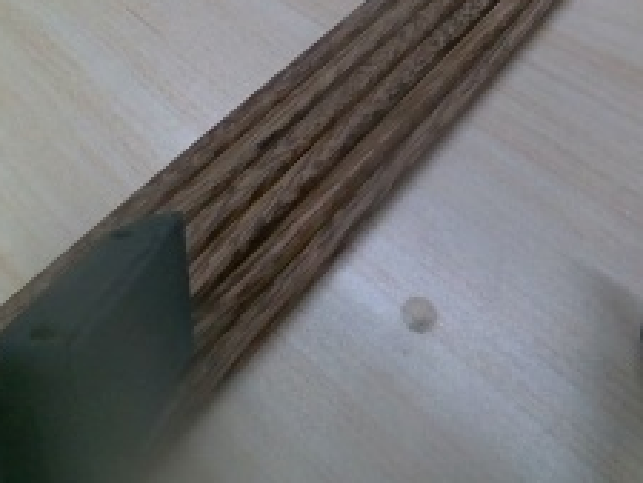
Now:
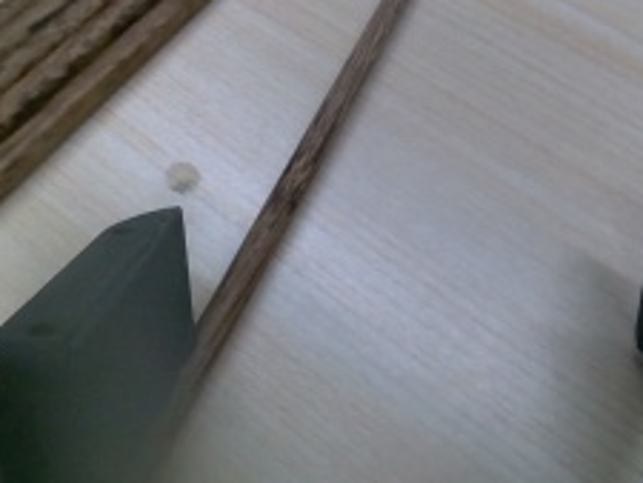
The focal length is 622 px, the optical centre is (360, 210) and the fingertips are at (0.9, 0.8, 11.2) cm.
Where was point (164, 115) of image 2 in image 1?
[397, 244]
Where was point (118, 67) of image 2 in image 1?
[344, 185]
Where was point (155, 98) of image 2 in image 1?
[393, 230]
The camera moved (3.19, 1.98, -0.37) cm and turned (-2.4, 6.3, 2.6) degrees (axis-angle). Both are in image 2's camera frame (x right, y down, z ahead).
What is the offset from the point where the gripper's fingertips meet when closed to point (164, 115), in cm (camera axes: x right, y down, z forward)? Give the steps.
Match in image 1: (397, 244)
Lens distortion: small
Corrected for the turn = (397, 244) rotated by (2.4, -6.3, -2.6) degrees = (329, 218)
Disparity in x = 329 - 164 = 165 px
Pixels from centre = 329 - 360 = -31 px
Depth = (focal length × move right - pixels from centre × move ahead) / disparity = (622 × 3.19 - (-31) × (-0.37)) / 165 = (1984.18 - 11.47) / 165 = 1972.71 / 165 = 12.0 cm
Right of the camera = (x - centre x) × depth / focal length = (164 - 360) × 12.0 / 622 = -3.8 cm
Down from the camera = (y - centre y) × depth / focal length = (115 - 210) × 12.0 / 622 = -1.8 cm
Offset = (right, down, depth) - fingertips = (-3.8, -1.8, 12.0) - (0.9, 0.8, 11.2) = (-4.7, -2.6, 0.8) cm
Would the fingertips close on that exact spot? no
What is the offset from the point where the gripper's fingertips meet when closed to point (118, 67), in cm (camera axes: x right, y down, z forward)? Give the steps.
Match in image 1: (344, 185)
Lens distortion: small
Corrected for the turn = (344, 185) rotated by (2.4, -6.3, -2.6) degrees = (273, 161)
Disparity in x = 273 - 118 = 155 px
Pixels from centre = 273 - 360 = -87 px
Depth = (focal length × move right - pixels from centre × move ahead) / disparity = (622 × 3.19 - (-87) × (-0.37)) / 155 = (1984.18 - 32.19) / 155 = 1951.99 / 155 = 12.6 cm
Right of the camera = (x - centre x) × depth / focal length = (118 - 360) × 12.6 / 622 = -4.9 cm
Down from the camera = (y - centre y) × depth / focal length = (67 - 210) × 12.6 / 622 = -2.9 cm
Offset = (right, down, depth) - fingertips = (-4.9, -2.9, 12.6) - (0.9, 0.8, 11.2) = (-5.8, -3.7, 1.4) cm
Would the fingertips close on that exact spot? no
